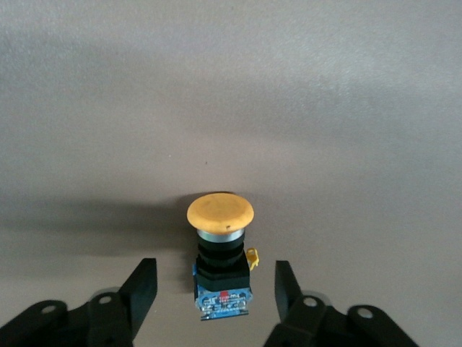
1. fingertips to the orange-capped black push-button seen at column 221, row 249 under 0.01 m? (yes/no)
No.
